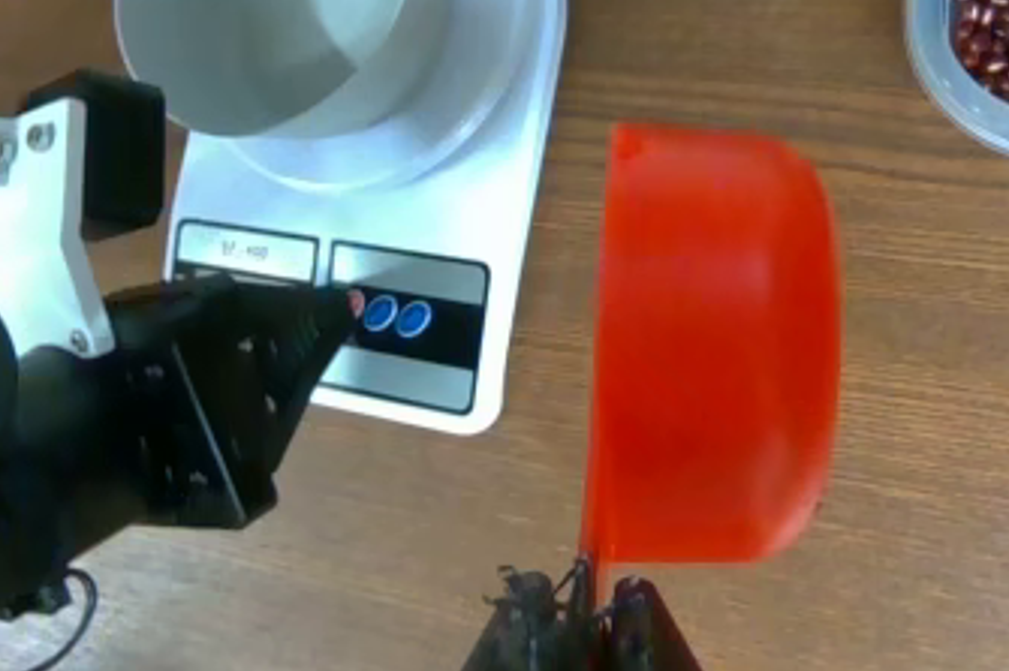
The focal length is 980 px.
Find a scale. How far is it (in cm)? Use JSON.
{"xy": [381, 209], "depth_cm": 36.7}
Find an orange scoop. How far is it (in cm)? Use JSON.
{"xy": [715, 359], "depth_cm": 9.4}
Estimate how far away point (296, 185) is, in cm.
36.8
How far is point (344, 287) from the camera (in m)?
0.370
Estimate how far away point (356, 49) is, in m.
0.358
